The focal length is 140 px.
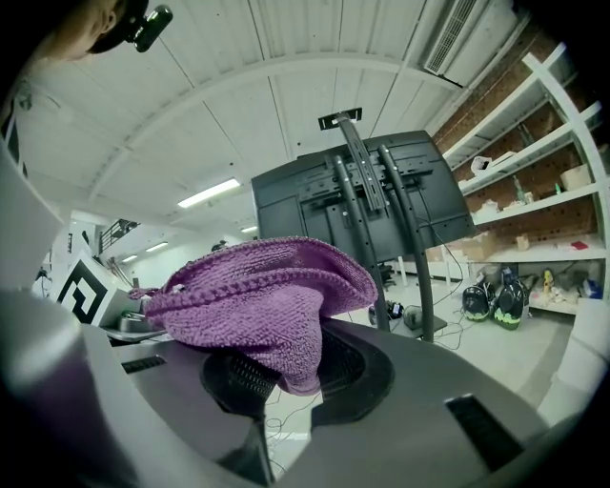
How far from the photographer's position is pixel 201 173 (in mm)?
2024

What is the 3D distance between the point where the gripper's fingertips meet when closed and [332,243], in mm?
577

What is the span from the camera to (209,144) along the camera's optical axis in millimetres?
1540

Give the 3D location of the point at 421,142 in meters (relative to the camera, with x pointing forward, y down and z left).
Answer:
(0.592, -0.604, -0.696)

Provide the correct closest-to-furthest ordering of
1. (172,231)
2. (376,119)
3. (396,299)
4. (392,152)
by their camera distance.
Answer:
1. (392,152)
2. (376,119)
3. (396,299)
4. (172,231)

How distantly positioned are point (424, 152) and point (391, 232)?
547 mm

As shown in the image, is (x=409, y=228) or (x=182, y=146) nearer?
(x=409, y=228)

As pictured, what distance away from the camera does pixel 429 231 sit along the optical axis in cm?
53.4

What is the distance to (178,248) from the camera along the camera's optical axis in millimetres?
3776

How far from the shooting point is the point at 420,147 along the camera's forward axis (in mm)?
587

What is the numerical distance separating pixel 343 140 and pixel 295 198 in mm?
2182

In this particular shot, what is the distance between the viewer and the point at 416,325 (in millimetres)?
549

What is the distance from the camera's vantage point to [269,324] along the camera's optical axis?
2.67 inches

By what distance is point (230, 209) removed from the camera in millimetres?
3301

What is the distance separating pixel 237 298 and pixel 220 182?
2473 millimetres

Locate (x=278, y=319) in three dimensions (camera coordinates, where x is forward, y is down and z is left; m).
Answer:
(0.069, 0.038, 0.012)

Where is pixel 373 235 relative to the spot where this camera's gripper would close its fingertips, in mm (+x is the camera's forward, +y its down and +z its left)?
(486, -95, -314)

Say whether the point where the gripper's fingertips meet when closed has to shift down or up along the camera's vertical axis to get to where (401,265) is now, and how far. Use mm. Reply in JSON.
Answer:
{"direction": "down", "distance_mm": 349}

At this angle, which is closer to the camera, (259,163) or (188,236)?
(259,163)

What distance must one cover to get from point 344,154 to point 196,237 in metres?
4.58

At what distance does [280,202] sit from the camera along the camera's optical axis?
2.546 ft

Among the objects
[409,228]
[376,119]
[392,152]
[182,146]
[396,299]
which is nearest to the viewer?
[409,228]

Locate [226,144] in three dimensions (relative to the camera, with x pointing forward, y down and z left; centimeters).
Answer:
(165.2, -143.0, 107.6)

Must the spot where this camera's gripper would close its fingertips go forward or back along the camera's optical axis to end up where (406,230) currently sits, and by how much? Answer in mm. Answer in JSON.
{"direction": "forward", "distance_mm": 442}

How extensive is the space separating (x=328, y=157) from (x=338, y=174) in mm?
206

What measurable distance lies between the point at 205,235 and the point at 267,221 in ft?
13.08
